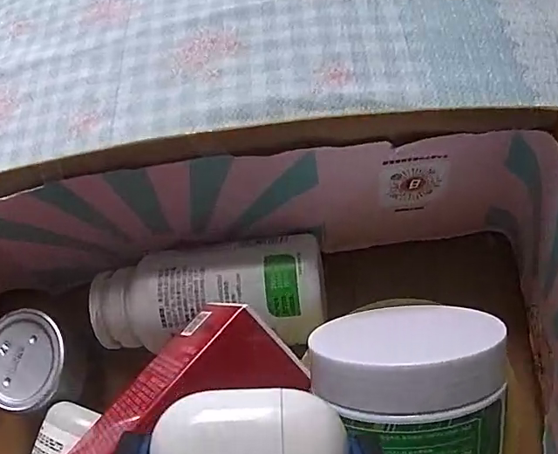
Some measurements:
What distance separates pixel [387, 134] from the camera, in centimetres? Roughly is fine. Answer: 19cm
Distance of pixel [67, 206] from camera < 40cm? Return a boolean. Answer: true
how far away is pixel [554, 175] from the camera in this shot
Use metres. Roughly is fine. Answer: 0.19m
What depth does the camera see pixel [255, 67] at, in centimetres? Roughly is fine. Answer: 33cm
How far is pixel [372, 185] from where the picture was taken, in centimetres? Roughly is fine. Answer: 22cm
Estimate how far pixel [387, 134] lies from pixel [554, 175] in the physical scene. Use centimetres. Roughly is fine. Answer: 7cm
